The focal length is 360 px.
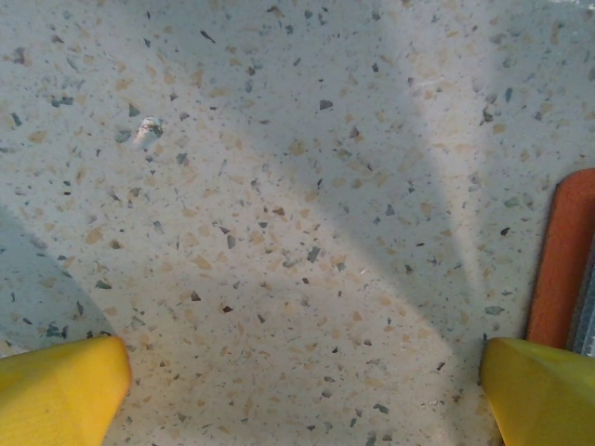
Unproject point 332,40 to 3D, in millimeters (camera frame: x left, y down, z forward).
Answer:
(-8, -41, 81)

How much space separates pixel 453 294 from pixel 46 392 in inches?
3.52

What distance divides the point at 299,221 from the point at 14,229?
7.0 centimetres

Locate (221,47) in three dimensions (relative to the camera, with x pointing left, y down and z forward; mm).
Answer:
(17, -39, 81)

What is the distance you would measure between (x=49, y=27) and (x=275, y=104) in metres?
0.053

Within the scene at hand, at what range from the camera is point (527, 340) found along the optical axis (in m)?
0.090

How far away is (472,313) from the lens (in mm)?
90

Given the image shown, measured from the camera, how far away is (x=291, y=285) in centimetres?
8.9

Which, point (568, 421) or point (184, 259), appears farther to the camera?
point (184, 259)

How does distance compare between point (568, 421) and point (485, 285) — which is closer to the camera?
point (568, 421)

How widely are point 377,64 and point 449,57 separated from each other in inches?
0.64

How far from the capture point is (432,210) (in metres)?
0.086

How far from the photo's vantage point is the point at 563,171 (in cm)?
8.5

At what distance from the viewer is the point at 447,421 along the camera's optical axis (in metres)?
0.095

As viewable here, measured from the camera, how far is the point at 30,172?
0.085m

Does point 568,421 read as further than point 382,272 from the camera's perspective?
No

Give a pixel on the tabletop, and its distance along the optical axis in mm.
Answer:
[279, 186], 86 mm

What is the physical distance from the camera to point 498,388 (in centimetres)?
8.6
